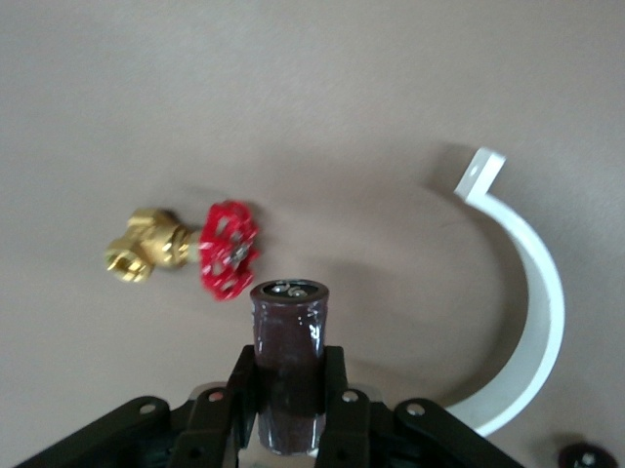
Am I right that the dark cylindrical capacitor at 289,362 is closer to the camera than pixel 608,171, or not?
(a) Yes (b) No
a

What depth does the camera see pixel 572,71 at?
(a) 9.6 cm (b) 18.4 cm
b

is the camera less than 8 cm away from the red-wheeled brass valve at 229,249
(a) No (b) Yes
a

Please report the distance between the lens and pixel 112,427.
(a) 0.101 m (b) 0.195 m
a

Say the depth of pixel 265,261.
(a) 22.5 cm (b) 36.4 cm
a

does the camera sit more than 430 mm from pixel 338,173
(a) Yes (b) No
b

